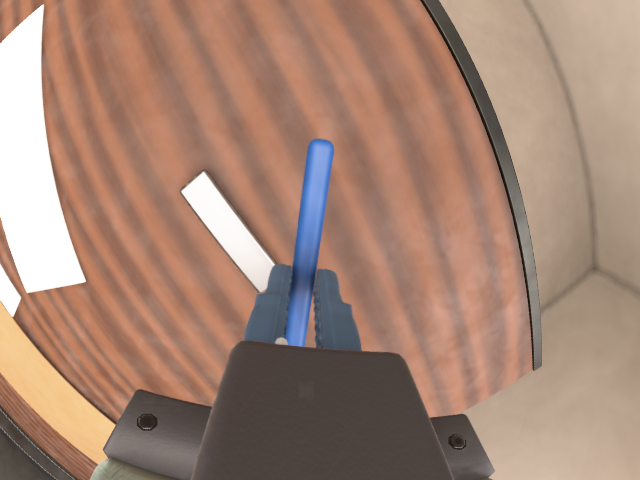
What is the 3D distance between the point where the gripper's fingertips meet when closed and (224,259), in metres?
0.139

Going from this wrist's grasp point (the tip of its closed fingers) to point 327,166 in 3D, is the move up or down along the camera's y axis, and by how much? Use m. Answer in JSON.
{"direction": "up", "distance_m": 0.061}

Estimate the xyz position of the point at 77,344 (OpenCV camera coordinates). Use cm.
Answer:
(-36.1, 15.6, 31.2)

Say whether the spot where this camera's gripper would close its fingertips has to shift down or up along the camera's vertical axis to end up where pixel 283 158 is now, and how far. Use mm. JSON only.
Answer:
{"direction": "up", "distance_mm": 95}

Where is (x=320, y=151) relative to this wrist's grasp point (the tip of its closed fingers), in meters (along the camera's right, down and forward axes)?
(0.010, -0.068, -0.023)

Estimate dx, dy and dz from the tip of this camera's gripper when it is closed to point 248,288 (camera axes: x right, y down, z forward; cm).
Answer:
(-6.3, 2.6, 12.1)

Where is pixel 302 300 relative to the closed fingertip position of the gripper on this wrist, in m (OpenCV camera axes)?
(-0.001, 0.013, 0.003)

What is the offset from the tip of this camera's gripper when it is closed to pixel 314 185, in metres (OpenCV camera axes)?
(0.007, -0.051, -0.018)

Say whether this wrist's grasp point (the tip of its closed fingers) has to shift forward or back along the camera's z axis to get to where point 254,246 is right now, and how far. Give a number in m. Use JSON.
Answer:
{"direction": "forward", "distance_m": 0.099}

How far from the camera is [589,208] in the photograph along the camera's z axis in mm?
1095

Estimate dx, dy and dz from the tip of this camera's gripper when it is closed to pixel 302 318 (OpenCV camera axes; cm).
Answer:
(-0.1, 2.5, 0.7)

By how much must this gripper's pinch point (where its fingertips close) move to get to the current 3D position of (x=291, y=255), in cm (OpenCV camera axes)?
(-1.8, -0.8, 11.2)

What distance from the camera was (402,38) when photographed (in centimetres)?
21.8

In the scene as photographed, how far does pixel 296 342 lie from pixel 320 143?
121mm

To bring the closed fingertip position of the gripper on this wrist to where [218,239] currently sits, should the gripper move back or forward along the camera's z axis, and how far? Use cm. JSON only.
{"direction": "forward", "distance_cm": 9.6}

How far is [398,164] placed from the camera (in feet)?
0.838

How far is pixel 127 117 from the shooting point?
0.751ft

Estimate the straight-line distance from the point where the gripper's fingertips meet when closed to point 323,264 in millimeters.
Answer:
117
